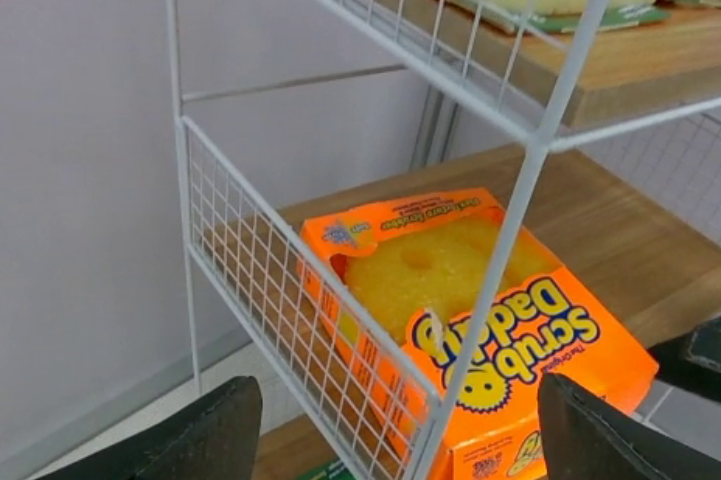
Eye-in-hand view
- lateral correction for the yellow sponge at <432, 269>: right
- the yellow sponge at <432, 269> distance to camera (cm): 27.1
